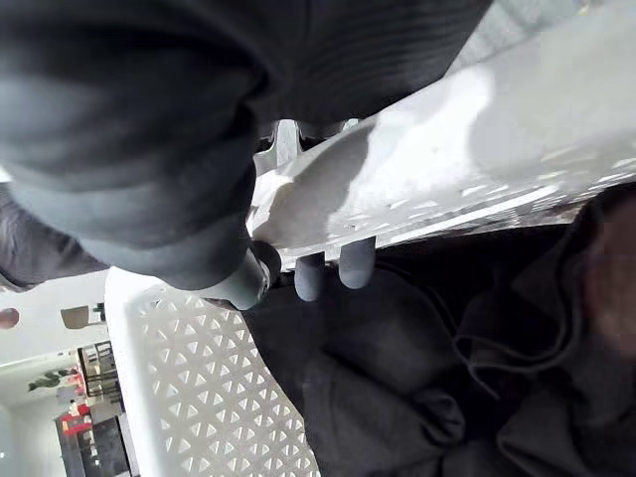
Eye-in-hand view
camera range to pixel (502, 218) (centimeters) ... 15.7
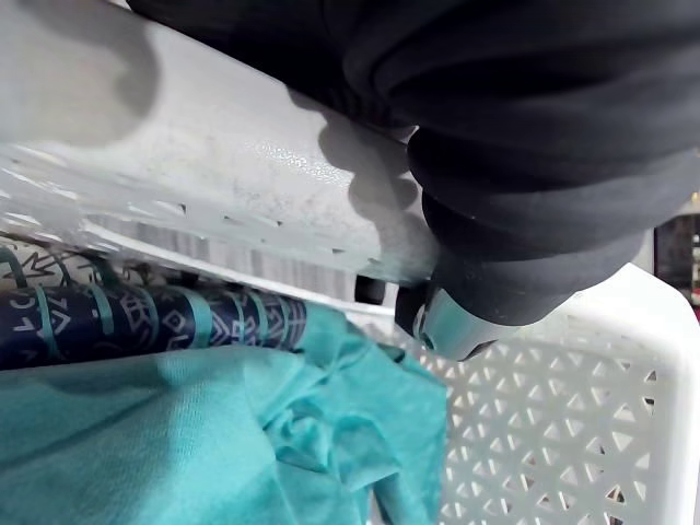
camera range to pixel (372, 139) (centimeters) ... 7.3
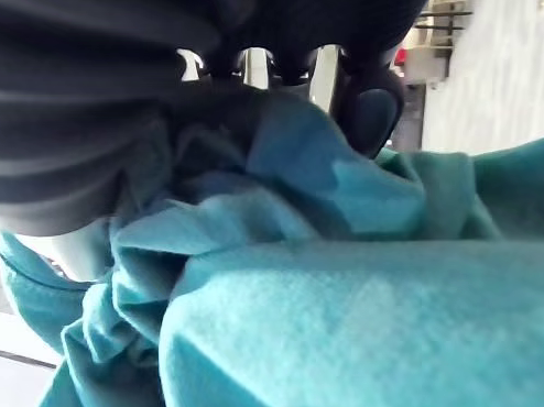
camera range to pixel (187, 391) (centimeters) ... 6.9
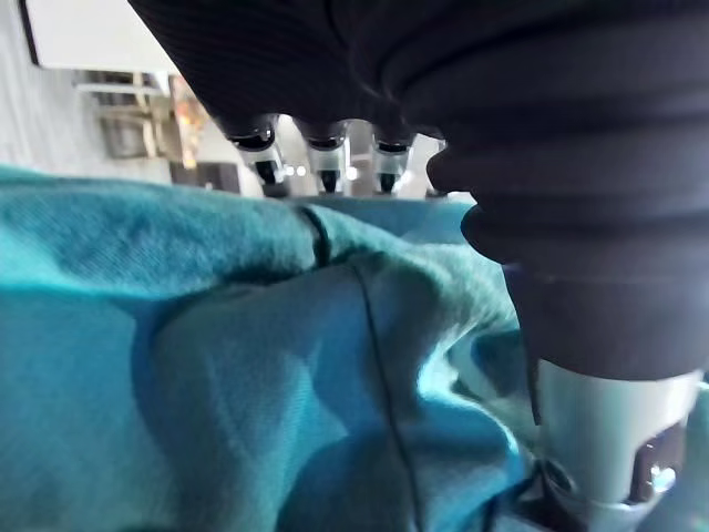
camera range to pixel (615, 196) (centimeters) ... 5.3
